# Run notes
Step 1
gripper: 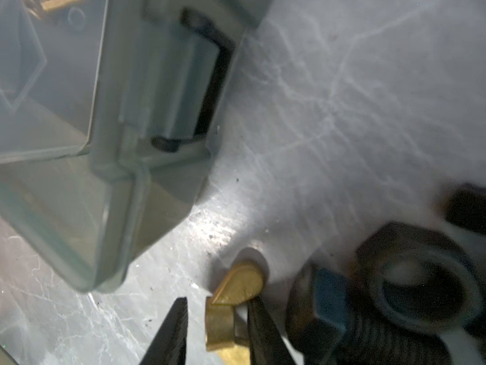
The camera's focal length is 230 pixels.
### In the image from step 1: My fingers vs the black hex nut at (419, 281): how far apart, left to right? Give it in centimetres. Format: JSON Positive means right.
{"right_cm": 6.2}

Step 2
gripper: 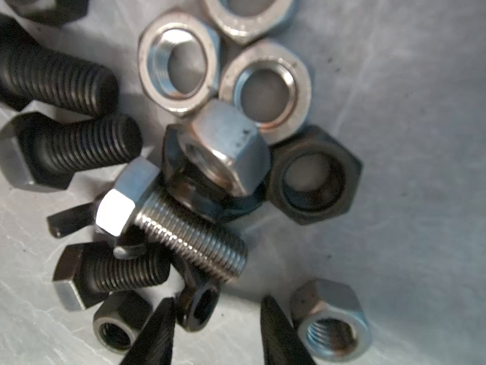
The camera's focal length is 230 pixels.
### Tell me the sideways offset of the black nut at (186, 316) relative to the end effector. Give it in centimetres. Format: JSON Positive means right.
{"right_cm": -1.0}

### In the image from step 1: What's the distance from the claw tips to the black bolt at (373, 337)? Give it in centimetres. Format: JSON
{"result_cm": 5.5}

